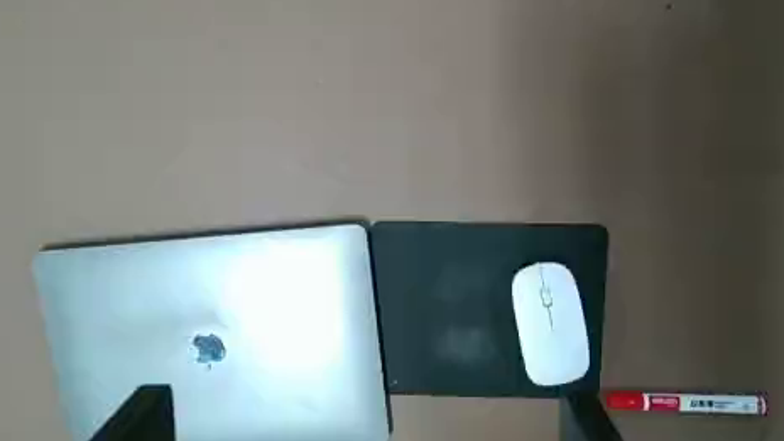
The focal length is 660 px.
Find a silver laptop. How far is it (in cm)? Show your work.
Pixel: (255, 325)
Edges: (54, 362), (377, 334)
Apparent span = sqrt((377 - 54)^2 + (362 - 334)^2) = 324 px
Actual span ≈ 30.5 cm
Distance = focal length * actual span / apparent span = 660 * 30.5 / 324 = 62.1 cm
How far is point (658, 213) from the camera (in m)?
0.570
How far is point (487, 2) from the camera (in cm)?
54.8
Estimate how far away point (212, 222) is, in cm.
58.7
